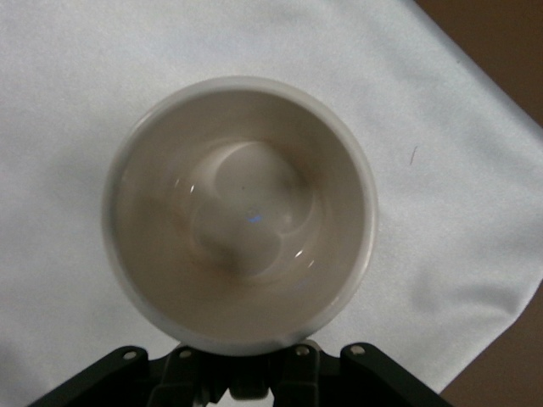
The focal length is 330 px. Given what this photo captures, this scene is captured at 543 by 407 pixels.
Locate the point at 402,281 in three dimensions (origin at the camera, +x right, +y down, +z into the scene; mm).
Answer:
(77, 46, 195)

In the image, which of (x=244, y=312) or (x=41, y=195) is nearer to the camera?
(x=244, y=312)

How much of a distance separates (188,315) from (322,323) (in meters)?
0.061

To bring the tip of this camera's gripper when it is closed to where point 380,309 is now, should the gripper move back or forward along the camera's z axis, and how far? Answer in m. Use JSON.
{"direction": "forward", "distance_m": 0.031}

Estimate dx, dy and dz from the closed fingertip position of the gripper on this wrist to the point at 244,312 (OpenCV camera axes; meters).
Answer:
(-0.001, -0.014, -0.024)

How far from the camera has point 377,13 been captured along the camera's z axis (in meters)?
0.194

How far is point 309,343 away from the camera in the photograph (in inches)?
4.95

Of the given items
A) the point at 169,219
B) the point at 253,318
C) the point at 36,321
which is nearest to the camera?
the point at 253,318

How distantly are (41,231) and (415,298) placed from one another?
224mm

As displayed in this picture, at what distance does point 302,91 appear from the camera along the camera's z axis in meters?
0.188

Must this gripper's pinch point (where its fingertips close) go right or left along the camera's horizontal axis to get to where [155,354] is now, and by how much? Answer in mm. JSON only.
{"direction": "left", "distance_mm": 58}

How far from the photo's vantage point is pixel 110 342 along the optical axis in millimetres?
191

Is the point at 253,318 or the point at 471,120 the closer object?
the point at 253,318

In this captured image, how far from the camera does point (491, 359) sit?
20.2cm

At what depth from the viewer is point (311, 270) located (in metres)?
0.171

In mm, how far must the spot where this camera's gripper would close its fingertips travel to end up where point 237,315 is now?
31

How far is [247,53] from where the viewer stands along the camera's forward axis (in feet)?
0.638

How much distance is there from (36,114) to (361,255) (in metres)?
0.204

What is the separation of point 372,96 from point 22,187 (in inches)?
8.40

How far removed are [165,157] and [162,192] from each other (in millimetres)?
18

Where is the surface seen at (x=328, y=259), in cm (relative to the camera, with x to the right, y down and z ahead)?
(2.9, 2.9, 17.1)

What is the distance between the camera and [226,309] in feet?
0.462

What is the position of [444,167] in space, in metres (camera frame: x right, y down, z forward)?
(0.102, -0.022, 0.195)

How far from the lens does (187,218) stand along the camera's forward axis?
0.172 metres

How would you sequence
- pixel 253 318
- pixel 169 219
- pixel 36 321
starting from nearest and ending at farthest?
1. pixel 253 318
2. pixel 169 219
3. pixel 36 321

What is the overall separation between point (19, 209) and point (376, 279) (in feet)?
0.704
